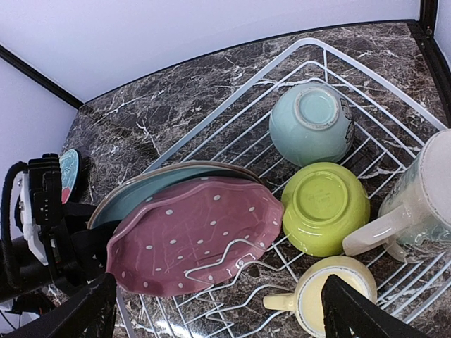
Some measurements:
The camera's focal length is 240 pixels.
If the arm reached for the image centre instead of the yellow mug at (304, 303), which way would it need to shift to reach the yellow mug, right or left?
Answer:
Right.
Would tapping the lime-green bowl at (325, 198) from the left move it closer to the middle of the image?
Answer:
No.
